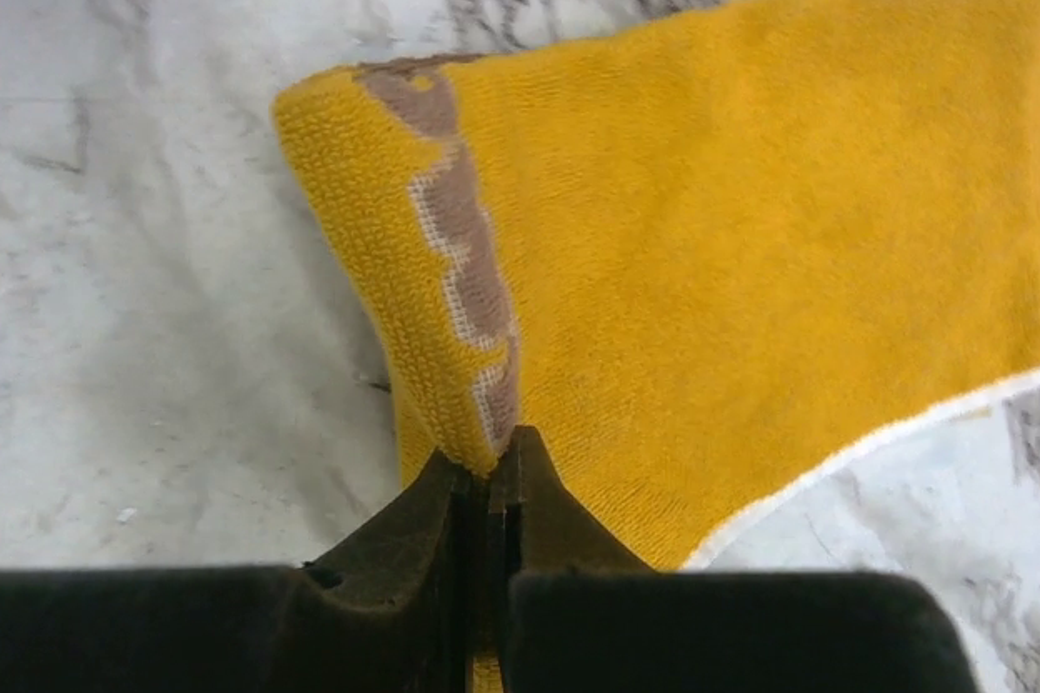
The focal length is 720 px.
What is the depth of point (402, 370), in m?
0.118
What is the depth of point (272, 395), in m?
0.176
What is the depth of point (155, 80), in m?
0.158
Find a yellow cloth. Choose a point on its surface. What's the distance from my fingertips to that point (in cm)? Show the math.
Where the fingertips would meet: pixel (493, 437), depth ≈ 14.9 cm
Yellow cloth: pixel (754, 184), depth ≈ 20.6 cm
Forward = object depth − fingertip depth = 20.6 − 14.9 = 5.7 cm
Right of the fingertips ≈ 7.2 cm
Down from the fingertips ≈ -6.5 cm
Straight-line distance = √(forward² + right² + down²) = √(5.7² + 7.2² + (-6.5)²) = 11.3 cm
